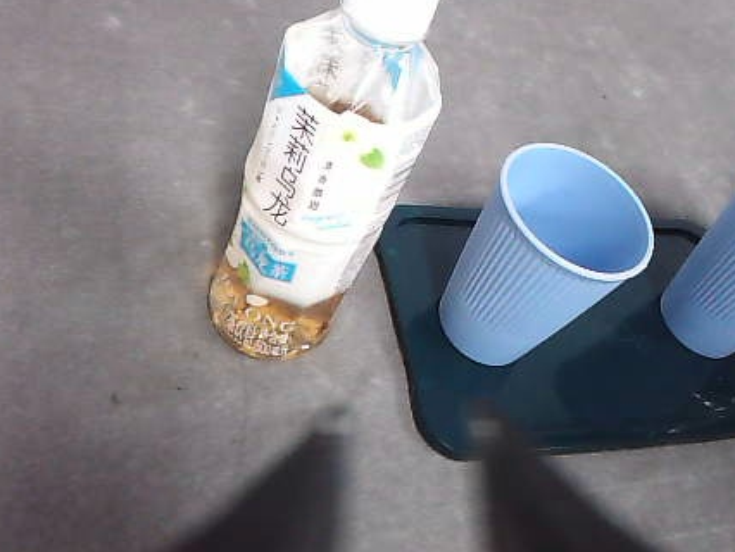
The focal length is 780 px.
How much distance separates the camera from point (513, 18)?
2.145 feet

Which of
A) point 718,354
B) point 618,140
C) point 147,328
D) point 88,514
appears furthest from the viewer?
point 618,140

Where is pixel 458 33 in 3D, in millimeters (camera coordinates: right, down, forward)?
(72, -194, 615)

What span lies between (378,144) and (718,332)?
29.5cm

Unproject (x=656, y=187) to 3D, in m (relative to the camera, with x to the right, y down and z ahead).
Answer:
(0.219, -0.067, 0.583)

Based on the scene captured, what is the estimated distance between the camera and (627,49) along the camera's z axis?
0.684m

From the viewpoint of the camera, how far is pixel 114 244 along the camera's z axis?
15.95 inches

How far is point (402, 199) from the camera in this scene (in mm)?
492

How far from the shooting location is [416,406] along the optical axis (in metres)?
0.403

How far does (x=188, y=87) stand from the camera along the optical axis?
19.03 inches

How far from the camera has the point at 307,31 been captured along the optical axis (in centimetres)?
27.5

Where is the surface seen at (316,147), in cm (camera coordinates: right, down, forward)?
(-1.8, -4.6, 28.1)

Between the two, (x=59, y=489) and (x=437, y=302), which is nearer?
(x=59, y=489)

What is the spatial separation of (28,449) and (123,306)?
78 mm

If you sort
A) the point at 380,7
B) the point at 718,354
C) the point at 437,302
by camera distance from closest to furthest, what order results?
1. the point at 380,7
2. the point at 437,302
3. the point at 718,354

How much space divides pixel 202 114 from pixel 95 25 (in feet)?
0.297

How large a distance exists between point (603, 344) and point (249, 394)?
21.7cm

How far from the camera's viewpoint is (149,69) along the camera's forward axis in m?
0.481

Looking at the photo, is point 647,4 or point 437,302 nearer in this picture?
point 437,302

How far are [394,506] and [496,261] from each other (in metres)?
0.125

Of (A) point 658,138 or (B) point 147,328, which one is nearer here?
(B) point 147,328

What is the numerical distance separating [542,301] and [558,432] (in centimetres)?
9.0

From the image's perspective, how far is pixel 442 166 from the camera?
1.708 feet
